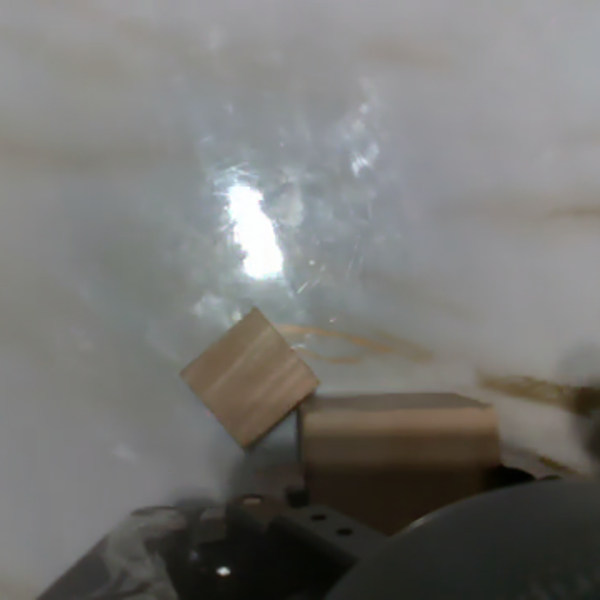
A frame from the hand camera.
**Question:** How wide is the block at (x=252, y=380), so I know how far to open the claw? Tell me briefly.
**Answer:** It's about 2.9 cm across.

